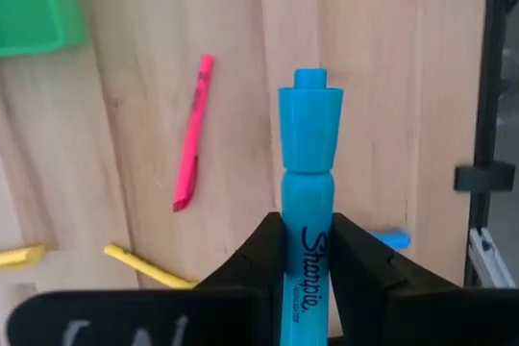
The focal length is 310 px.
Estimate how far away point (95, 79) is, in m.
0.258
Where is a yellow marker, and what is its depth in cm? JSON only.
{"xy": [130, 259], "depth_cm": 28.8}
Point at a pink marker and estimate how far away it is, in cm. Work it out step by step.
Location: (187, 168)
Endpoints: (180, 210), (210, 56)
Span in pixels = sqrt((210 - 180)^2 + (210 - 56)^2) = 157 px
Physical span ≈ 13.6 cm
Distance from the camera = focal length * physical span / span in pixels = 310 * 13.6 / 157 = 26.9 cm
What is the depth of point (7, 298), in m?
0.288
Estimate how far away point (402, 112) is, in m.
0.291
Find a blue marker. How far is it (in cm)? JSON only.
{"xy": [309, 101], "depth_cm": 8.3}
